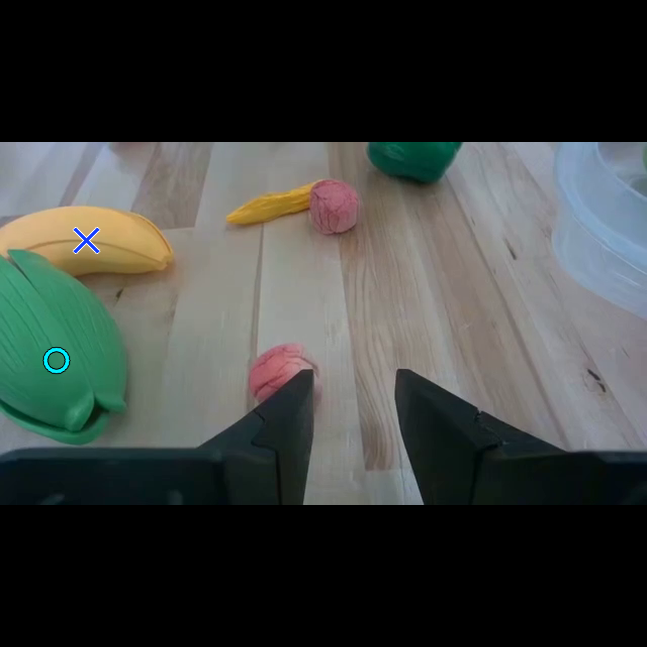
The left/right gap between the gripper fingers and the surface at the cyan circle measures 10.6 cm left.
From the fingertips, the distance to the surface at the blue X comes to 15.1 cm.
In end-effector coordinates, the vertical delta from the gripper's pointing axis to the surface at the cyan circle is 0.4 cm up.
